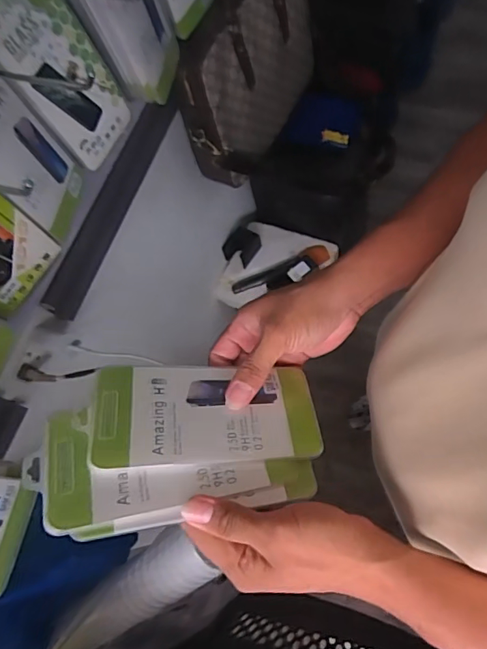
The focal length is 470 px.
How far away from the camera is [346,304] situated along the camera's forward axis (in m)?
0.383

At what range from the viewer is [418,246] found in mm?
383

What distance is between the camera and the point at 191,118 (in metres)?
0.781

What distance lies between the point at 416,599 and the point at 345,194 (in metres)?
0.901

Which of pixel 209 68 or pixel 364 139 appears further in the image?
pixel 364 139

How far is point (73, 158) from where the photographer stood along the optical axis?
0.536 metres

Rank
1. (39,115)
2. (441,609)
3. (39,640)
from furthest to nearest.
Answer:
(39,640), (39,115), (441,609)

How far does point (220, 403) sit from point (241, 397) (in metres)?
0.018

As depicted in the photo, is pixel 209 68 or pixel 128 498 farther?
pixel 209 68

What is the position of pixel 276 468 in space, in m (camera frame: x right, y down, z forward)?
(0.032, 0.111, 0.358)

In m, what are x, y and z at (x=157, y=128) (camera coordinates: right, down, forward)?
(-0.111, -0.293, 0.759)

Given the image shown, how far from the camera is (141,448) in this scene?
13.67 inches

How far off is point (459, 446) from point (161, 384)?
233 mm

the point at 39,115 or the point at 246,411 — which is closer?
the point at 246,411

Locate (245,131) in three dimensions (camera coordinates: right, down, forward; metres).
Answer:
(0.022, -0.341, 0.860)

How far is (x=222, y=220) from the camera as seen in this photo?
1.188 metres

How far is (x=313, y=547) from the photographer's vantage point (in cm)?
29.4

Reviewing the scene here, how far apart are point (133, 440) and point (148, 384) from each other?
0.051 m

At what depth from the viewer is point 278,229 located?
1214 millimetres

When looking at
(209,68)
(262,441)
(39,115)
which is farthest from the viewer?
(209,68)

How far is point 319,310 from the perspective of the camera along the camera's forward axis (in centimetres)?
37.8

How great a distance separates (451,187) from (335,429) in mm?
1075

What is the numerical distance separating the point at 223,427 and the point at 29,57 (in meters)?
0.358
